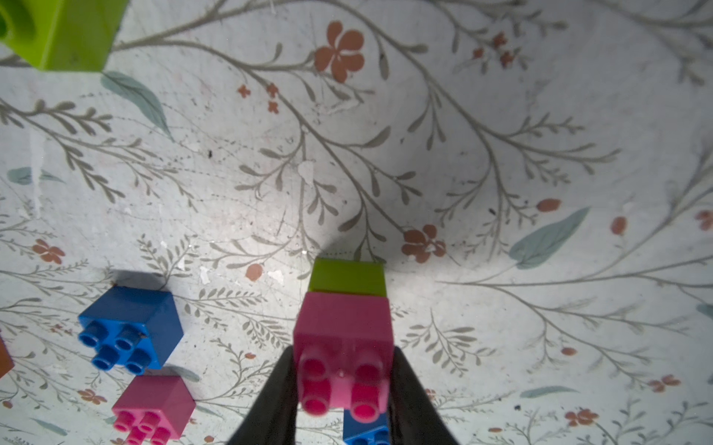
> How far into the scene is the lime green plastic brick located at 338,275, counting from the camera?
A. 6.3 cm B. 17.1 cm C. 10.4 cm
C
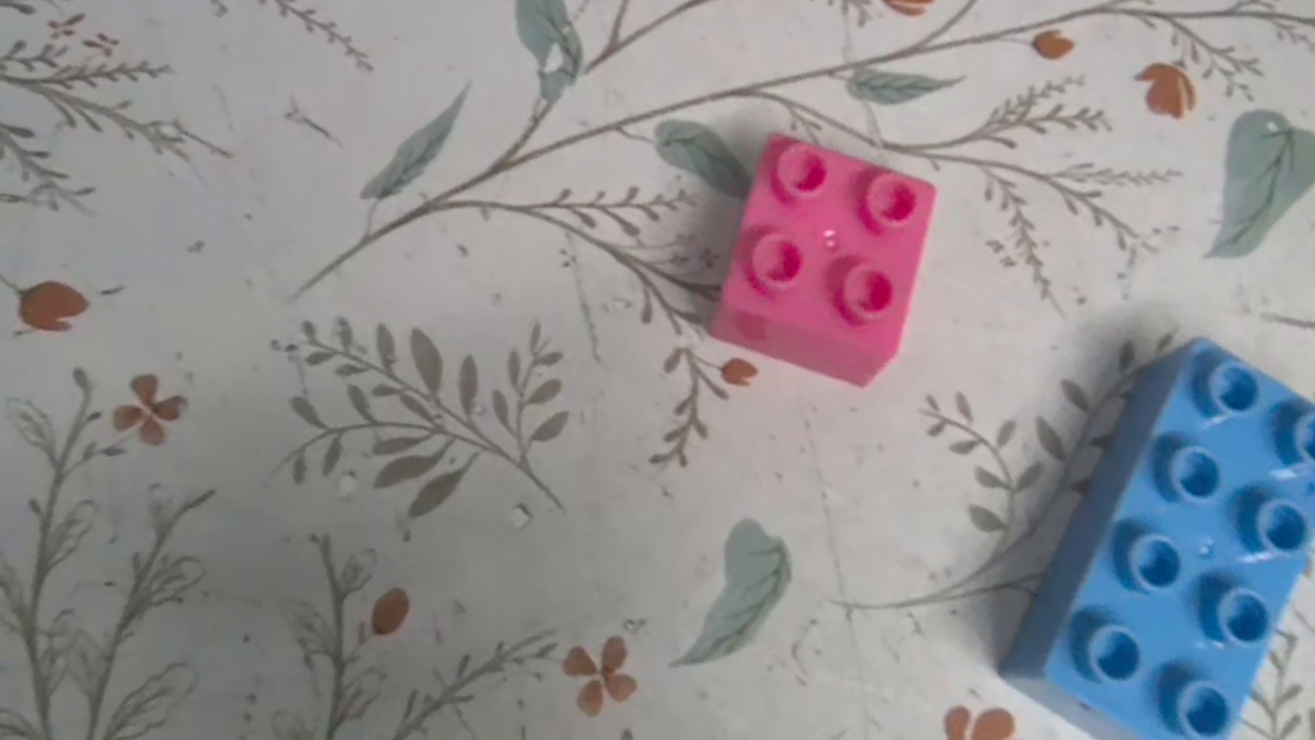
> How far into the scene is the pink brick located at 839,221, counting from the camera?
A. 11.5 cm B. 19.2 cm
B
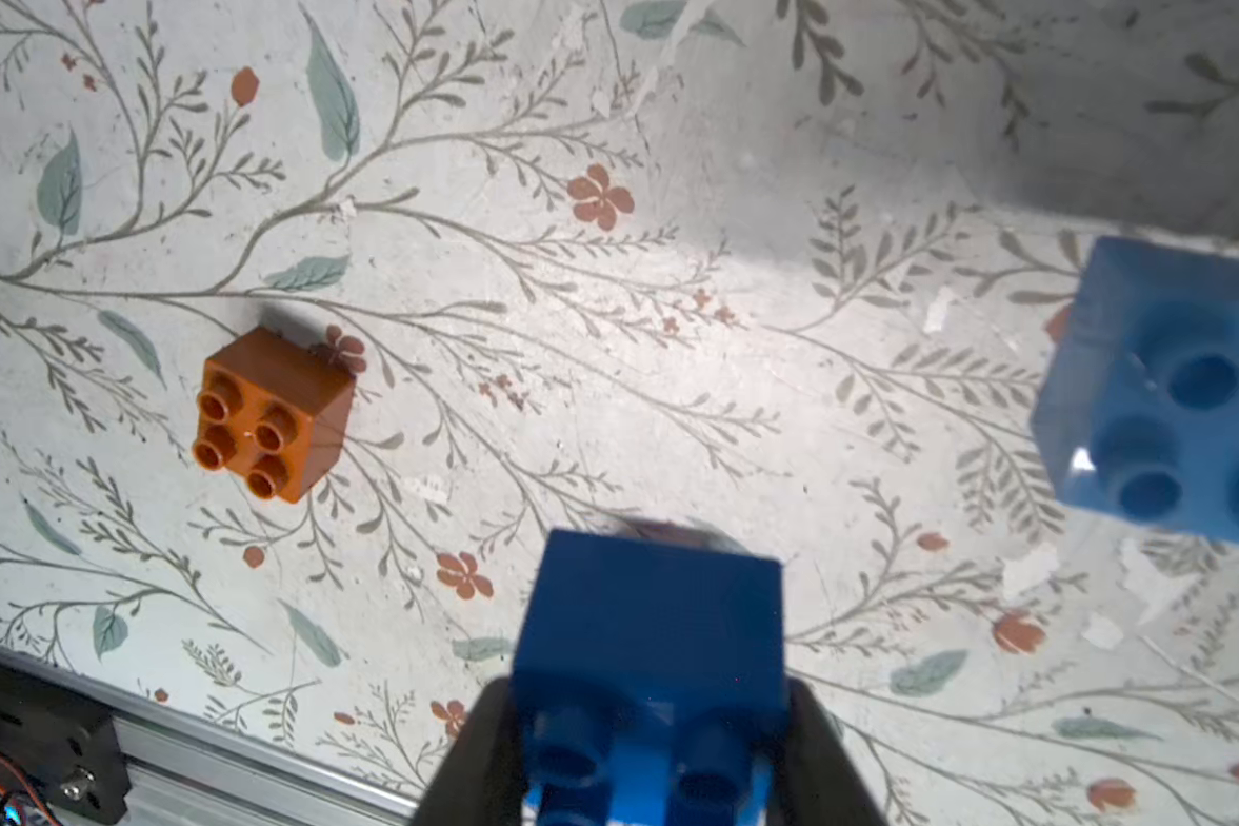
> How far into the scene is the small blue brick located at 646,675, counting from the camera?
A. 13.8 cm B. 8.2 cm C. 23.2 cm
B
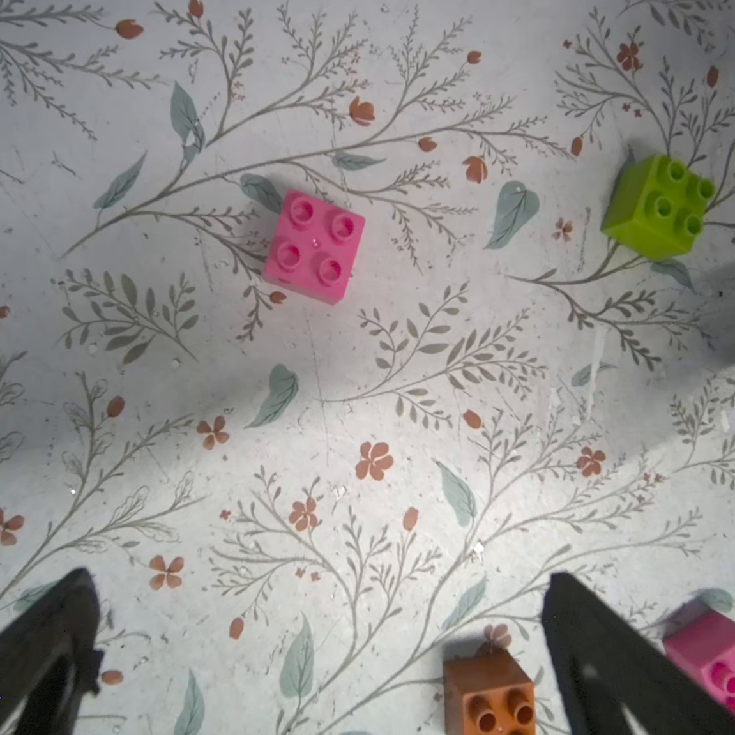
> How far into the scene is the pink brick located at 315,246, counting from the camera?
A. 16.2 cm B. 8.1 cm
A
